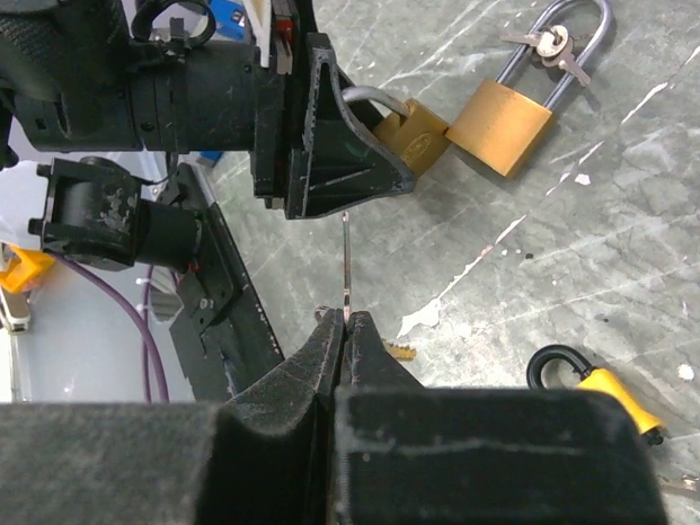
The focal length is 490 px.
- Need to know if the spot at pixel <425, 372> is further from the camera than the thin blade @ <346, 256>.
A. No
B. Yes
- A
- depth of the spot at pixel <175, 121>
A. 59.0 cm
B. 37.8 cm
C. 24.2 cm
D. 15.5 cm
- C
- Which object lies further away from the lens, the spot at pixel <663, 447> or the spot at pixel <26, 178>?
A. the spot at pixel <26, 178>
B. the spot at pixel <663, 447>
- A
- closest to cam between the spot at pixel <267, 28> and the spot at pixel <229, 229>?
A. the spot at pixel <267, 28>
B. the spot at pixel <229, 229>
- A
